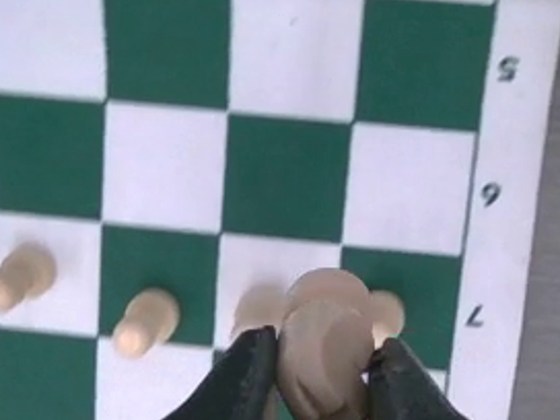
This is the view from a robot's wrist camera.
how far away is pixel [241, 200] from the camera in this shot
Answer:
~0.27 metres.
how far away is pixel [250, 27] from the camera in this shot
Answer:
~0.26 metres.
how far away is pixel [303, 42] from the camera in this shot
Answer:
~0.26 metres.
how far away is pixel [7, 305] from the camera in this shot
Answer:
~0.26 metres.
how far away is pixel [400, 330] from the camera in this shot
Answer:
~0.27 metres.
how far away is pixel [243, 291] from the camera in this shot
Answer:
~0.28 metres.
